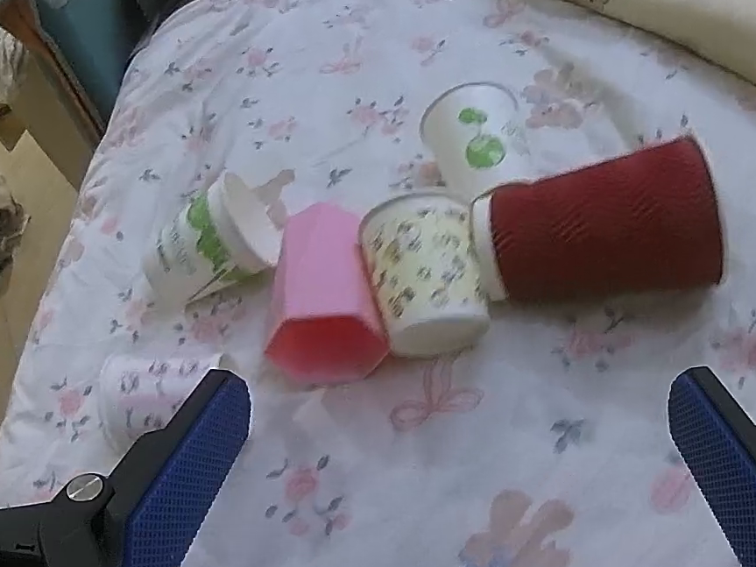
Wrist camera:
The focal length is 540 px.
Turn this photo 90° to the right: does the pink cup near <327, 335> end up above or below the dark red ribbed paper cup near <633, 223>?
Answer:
above
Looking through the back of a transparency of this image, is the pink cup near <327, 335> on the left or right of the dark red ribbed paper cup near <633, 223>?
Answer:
right
